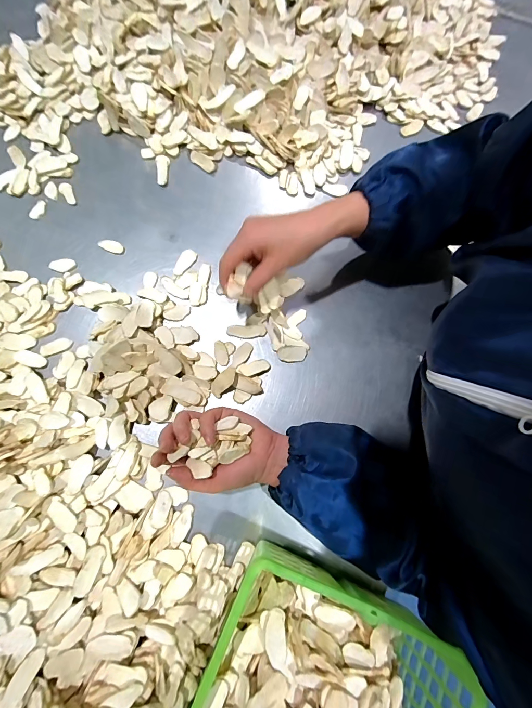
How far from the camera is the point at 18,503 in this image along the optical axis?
0.33 meters

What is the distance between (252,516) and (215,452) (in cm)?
10.5

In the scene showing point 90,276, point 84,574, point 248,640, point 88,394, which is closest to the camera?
point 248,640

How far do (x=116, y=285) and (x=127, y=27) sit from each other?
0.42m

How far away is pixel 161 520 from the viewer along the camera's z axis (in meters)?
0.35

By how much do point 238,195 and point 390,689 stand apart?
1.918 ft

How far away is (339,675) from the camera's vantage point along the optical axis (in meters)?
0.27

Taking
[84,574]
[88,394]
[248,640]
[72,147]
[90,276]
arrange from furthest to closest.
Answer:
1. [72,147]
2. [90,276]
3. [88,394]
4. [84,574]
5. [248,640]

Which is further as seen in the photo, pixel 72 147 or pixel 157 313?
pixel 72 147

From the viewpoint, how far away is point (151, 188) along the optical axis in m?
0.46

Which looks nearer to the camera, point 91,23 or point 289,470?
point 289,470

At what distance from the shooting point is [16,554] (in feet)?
1.01

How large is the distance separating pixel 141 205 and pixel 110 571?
459 mm

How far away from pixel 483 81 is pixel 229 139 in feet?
1.38

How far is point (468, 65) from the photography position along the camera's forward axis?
50.4 cm

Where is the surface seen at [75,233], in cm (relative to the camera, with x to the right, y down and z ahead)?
(-26.4, -16.7, 43.8)

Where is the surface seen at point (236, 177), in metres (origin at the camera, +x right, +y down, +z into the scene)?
(-0.044, -0.262, 0.468)

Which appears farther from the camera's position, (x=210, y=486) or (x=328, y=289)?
(x=328, y=289)

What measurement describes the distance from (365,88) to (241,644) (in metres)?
0.71

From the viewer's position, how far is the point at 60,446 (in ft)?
1.17

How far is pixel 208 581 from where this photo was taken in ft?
1.11

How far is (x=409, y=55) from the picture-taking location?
483 mm

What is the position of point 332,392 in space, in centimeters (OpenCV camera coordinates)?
(8.3, 4.9, 39.8)
